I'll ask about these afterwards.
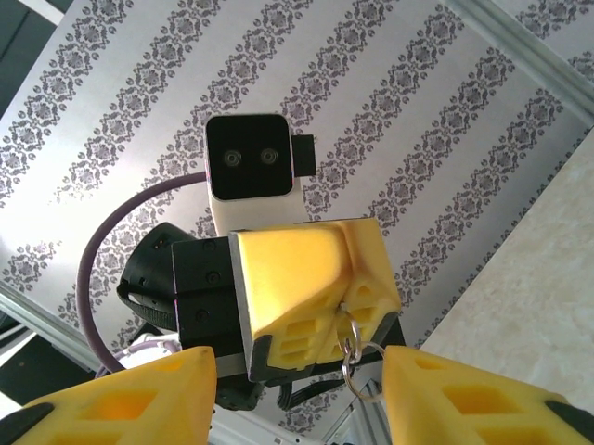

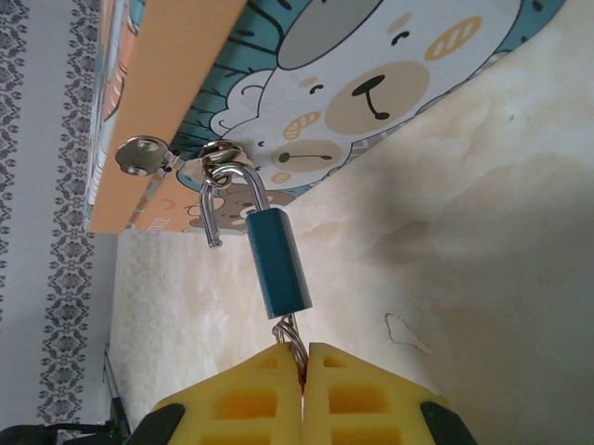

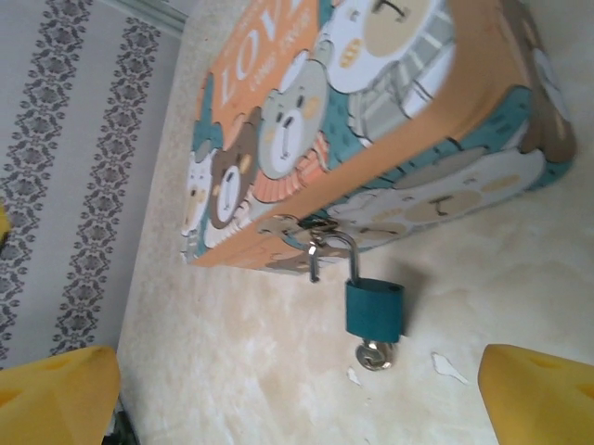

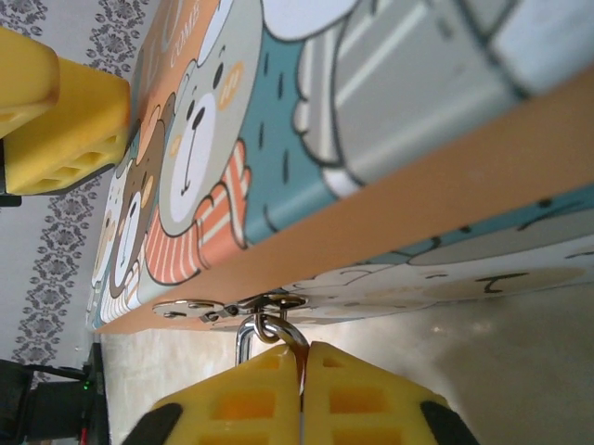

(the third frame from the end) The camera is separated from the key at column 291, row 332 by 9.0 centimeters.
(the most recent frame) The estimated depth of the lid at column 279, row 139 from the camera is 4.3 centimeters.
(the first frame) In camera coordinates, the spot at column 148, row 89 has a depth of 71.6 centimeters.
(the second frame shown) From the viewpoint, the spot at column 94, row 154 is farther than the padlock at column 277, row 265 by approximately 3.0 centimeters.
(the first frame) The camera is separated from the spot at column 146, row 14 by 69.8 centimeters.
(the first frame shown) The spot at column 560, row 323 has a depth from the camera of 47.8 centimeters.
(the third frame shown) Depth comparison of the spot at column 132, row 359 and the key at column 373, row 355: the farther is the spot at column 132, row 359.
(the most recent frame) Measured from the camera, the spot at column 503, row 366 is 8.2 centimeters away.
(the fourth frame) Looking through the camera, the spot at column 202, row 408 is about 6.2 centimeters away.
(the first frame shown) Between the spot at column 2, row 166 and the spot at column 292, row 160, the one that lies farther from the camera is the spot at column 2, row 166.
